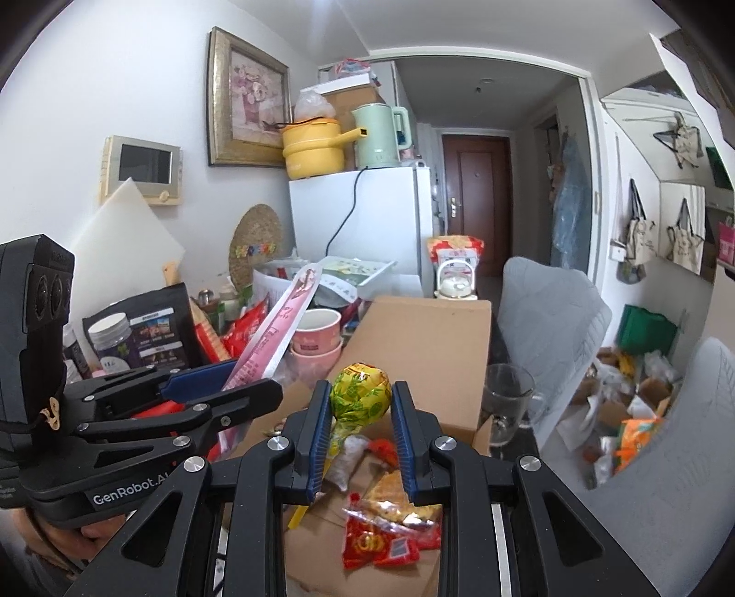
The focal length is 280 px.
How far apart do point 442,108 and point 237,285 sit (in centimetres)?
277.0

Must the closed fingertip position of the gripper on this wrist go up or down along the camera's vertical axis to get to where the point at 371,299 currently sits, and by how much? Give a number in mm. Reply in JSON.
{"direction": "up", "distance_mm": 65}

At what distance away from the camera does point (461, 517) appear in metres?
0.049

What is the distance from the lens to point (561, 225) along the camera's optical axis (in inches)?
59.73

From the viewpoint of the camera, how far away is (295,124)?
0.793 meters

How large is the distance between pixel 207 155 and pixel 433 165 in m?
3.227

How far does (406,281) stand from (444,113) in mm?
2733

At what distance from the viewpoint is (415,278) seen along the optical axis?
2.269ft

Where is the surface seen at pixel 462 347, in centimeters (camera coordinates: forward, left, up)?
(40.9, -15.3, -5.1)

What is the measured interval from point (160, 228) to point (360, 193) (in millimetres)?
634

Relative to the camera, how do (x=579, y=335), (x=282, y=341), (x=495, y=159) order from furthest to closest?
(x=495, y=159) → (x=579, y=335) → (x=282, y=341)

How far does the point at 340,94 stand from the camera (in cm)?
90.2

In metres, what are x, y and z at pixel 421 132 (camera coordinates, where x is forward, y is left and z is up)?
(2.897, -0.731, 2.223)

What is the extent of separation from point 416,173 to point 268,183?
0.537m

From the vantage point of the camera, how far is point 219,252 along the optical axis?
741 mm

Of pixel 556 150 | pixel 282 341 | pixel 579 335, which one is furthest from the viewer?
pixel 556 150

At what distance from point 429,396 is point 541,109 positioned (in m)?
2.864

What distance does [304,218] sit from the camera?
97.5cm

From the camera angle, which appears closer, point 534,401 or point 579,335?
point 534,401

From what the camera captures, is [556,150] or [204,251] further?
[556,150]

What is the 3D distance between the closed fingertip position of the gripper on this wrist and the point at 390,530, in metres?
0.216

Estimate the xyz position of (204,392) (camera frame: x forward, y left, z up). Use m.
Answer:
(0.153, 0.098, -0.049)

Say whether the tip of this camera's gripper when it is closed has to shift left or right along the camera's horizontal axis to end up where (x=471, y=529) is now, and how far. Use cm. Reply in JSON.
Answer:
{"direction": "right", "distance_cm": 2.3}

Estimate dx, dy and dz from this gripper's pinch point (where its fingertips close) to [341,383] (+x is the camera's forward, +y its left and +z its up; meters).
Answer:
(-0.018, 0.009, 0.009)

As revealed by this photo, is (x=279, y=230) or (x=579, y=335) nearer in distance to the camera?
(x=579, y=335)

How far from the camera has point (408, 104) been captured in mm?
1886

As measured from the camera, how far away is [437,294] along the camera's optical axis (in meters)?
0.675
